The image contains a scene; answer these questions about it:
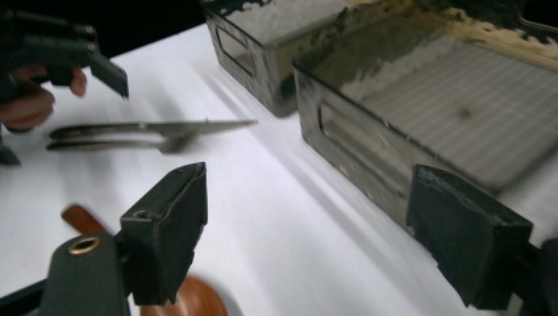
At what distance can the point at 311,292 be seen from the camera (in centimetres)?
17.2

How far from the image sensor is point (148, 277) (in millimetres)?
65

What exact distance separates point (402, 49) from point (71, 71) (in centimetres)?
30.0

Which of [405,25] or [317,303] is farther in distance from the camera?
[405,25]

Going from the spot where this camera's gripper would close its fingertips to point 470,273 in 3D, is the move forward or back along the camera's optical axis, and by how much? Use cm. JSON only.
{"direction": "back", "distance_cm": 4.5}

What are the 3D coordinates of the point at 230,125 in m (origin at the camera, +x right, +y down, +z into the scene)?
(-0.048, -0.032, 0.288)

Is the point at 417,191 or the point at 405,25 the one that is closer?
the point at 417,191

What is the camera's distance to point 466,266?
0.227 feet

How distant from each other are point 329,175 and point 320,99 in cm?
6.5

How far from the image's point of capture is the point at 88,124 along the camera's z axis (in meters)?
0.32

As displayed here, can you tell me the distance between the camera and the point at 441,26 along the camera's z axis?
0.937 ft

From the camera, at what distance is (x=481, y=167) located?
211 mm

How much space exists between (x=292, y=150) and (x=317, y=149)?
0.02 meters

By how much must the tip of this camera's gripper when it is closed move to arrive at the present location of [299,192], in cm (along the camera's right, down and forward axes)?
(0.7, 2.1, 11.0)

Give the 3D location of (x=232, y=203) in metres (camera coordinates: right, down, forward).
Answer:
(-0.037, 0.036, 0.225)

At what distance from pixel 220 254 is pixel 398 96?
219 mm

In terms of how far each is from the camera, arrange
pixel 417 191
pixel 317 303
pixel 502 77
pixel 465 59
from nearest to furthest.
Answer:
pixel 417 191, pixel 317 303, pixel 502 77, pixel 465 59

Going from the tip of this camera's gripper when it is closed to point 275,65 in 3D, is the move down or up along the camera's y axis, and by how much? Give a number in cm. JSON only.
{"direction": "up", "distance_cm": 8.4}

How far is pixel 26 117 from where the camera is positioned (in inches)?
10.38

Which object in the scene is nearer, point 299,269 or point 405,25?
point 299,269

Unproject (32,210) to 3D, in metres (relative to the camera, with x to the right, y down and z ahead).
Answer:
(-0.218, 0.046, 0.251)

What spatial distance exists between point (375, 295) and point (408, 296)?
1.8 cm

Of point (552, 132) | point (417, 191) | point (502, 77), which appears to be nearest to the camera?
point (417, 191)

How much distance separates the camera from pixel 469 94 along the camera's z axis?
26.9 centimetres

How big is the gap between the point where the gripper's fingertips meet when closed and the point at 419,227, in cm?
4.5

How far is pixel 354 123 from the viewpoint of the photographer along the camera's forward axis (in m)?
0.17

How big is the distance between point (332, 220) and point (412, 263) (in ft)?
0.18
